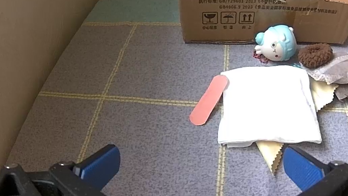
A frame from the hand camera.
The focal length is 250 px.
how wide would u say the white folded cloth at <267, 106> is

approximately 9.9 cm

What's the camera depth reading for the white folded cloth at <267, 106>?

approximately 25.1 cm

